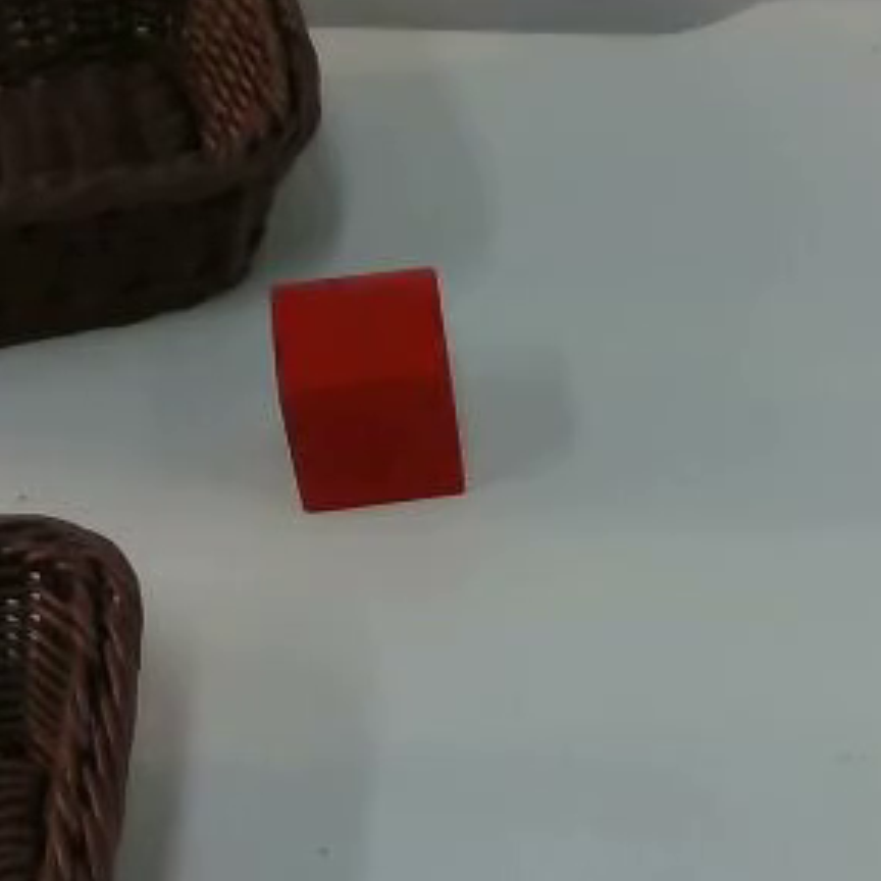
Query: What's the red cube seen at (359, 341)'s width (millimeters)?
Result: roughly 47 millimeters
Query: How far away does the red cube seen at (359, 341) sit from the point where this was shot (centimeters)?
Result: About 53.4 centimeters from the camera.
